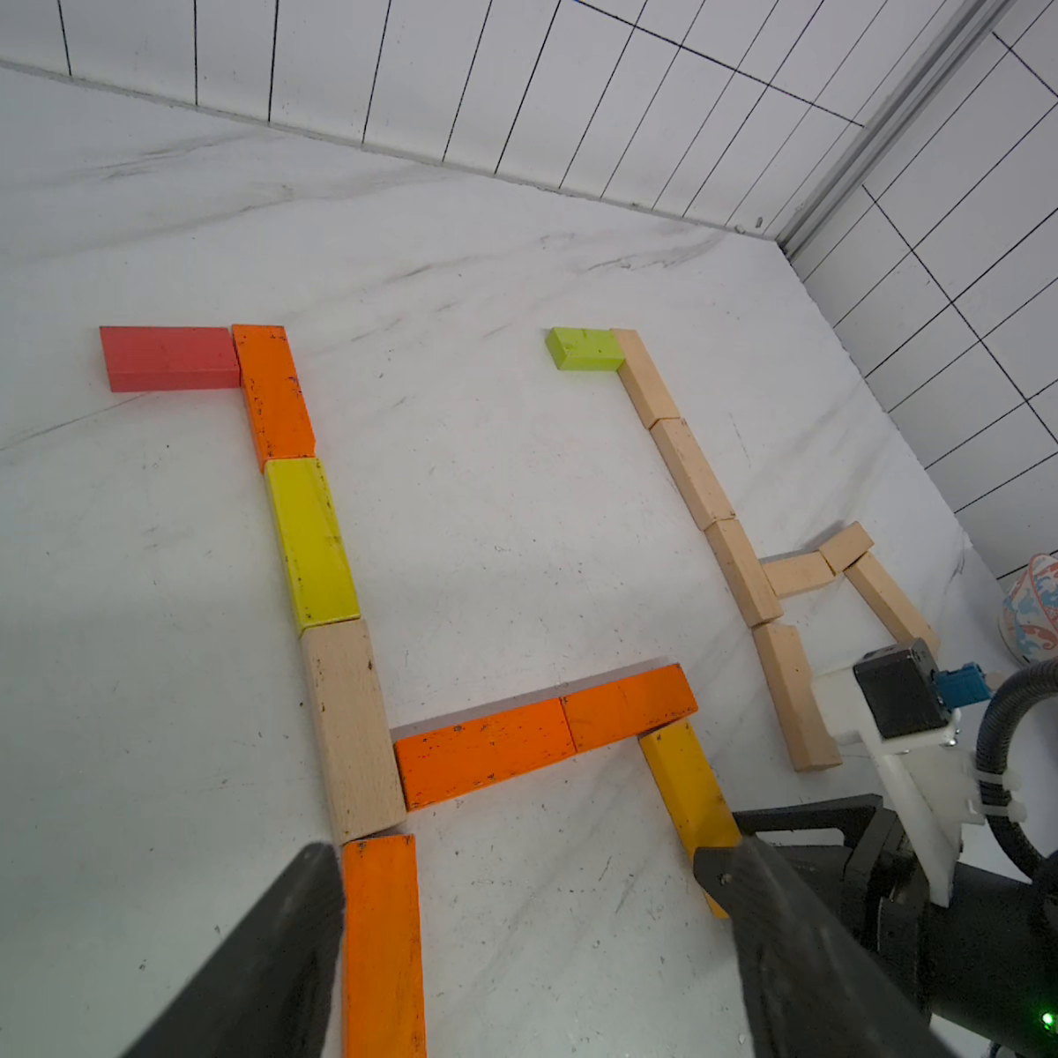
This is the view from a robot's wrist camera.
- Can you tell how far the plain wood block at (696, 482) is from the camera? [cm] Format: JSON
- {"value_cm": 44.9}
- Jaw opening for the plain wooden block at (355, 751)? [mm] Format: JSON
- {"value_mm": 31}
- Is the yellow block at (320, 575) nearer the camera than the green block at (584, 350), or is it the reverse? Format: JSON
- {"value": "yellow block"}
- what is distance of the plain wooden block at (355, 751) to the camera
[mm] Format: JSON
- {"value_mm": 260}
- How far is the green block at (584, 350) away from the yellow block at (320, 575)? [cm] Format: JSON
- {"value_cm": 27.6}
